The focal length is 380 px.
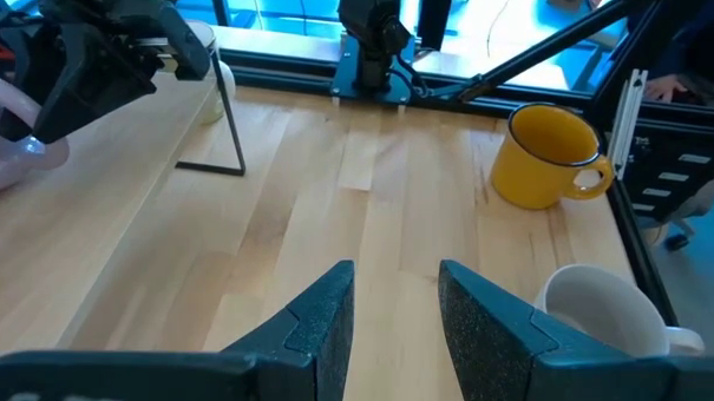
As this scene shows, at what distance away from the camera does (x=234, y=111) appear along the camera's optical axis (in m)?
0.613

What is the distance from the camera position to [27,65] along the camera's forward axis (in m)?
0.273

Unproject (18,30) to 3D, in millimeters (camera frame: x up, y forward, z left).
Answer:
(123, 277, 244)

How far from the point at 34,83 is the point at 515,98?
0.631 m

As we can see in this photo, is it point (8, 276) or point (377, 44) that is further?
point (377, 44)

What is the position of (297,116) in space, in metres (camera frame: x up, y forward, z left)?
(0.134, 0.611, 0.094)

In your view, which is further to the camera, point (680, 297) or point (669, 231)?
point (669, 231)

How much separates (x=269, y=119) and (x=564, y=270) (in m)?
0.459

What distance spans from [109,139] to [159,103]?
62 mm

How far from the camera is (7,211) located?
295 millimetres

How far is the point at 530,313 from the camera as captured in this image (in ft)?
0.235

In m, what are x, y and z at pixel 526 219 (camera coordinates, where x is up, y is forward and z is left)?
(-0.026, 0.501, -0.224)

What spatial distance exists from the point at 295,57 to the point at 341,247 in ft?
1.290

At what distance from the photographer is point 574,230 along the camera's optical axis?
494mm

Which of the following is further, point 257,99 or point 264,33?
point 264,33

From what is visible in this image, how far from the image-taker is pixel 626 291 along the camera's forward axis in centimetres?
33.8

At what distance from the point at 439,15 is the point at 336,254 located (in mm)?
857

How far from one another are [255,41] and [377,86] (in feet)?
0.884

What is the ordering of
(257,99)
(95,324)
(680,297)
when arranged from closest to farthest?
(95,324) < (257,99) < (680,297)

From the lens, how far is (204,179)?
1.706ft

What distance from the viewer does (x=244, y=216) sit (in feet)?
1.587

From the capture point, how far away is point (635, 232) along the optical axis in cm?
49.7

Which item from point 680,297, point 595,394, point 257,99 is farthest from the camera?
point 680,297
